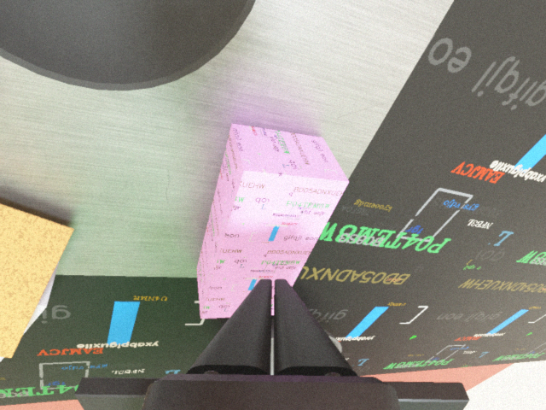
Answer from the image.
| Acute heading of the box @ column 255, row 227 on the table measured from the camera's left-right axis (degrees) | 73 |
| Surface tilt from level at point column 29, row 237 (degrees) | 46 |
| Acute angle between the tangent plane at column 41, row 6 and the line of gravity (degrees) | 48 |
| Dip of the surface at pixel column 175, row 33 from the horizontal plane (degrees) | 53 |
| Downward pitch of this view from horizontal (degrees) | 45 |
